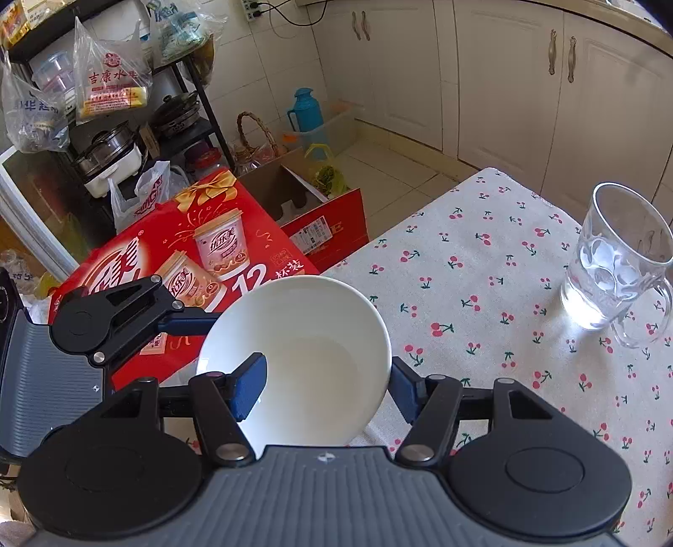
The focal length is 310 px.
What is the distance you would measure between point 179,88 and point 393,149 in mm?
1040

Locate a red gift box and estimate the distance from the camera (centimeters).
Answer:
(189,261), 36.9 centimeters

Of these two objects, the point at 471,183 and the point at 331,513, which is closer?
the point at 331,513

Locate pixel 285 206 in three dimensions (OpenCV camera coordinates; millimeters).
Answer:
(-123, -252, 932)

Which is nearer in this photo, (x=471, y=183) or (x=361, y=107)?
(x=471, y=183)

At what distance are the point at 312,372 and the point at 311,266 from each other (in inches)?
6.85

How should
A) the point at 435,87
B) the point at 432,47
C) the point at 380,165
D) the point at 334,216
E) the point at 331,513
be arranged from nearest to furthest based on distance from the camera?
the point at 331,513, the point at 334,216, the point at 432,47, the point at 435,87, the point at 380,165

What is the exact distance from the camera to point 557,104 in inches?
23.15

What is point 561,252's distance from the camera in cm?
23.5

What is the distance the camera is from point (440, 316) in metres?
0.227

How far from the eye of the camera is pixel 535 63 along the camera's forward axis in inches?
21.82

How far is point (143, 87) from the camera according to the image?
714 millimetres

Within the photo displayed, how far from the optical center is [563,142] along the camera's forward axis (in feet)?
2.146

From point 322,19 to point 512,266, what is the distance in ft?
4.979

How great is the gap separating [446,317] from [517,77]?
90.8 cm

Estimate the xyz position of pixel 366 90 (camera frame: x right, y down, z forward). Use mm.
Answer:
(192, -927, 1245)

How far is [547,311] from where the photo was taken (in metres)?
0.207

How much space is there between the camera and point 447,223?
28.4 centimetres
